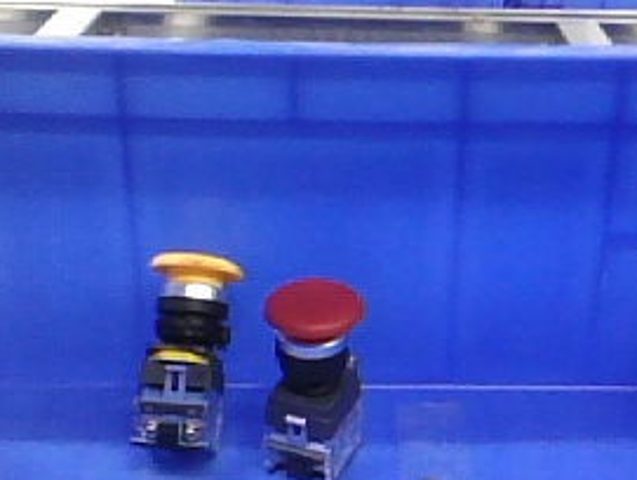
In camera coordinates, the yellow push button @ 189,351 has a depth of 46.5 centimeters.
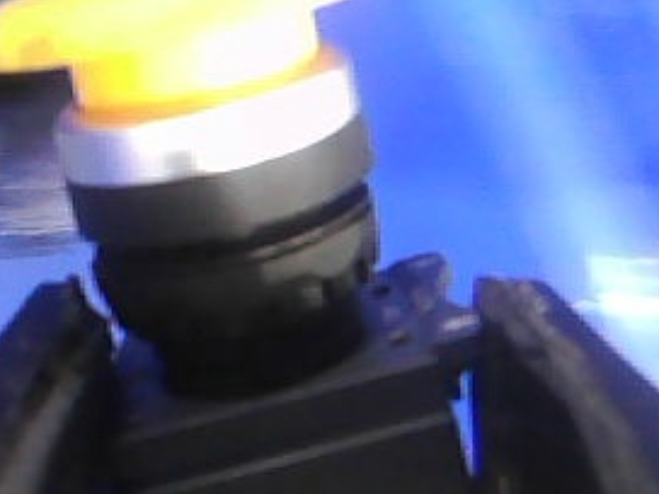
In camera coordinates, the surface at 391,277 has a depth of 12.3 centimeters.
